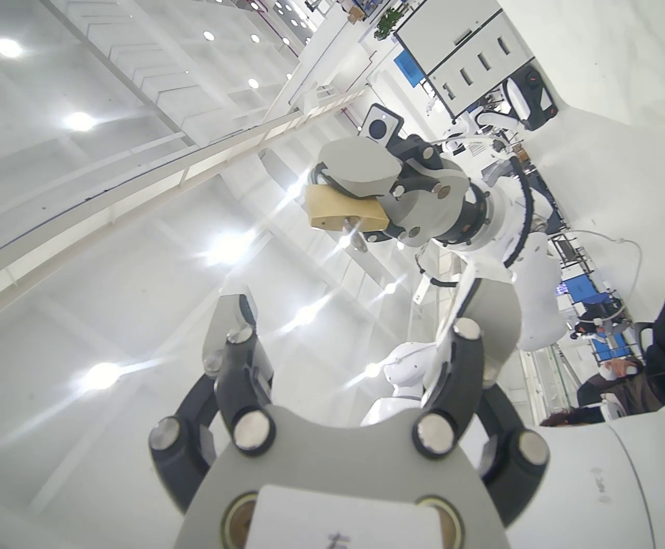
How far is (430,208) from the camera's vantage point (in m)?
0.20

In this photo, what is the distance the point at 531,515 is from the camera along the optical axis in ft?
0.82

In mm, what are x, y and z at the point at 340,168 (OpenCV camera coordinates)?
(3, -55, 153)

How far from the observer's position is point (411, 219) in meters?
0.20

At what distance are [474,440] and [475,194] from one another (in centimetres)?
35.4

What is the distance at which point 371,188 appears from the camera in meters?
0.15

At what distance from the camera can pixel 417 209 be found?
0.19 m

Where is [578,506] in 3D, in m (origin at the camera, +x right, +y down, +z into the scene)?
(0.264, 0.273, 0.232)

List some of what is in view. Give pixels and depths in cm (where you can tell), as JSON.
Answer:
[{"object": "small silver key", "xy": [353, 235]}, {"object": "padlock", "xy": [341, 210], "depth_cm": 14.6}]

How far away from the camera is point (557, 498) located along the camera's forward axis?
0.821 feet

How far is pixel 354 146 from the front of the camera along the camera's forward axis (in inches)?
6.56

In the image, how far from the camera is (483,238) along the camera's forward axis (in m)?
0.26
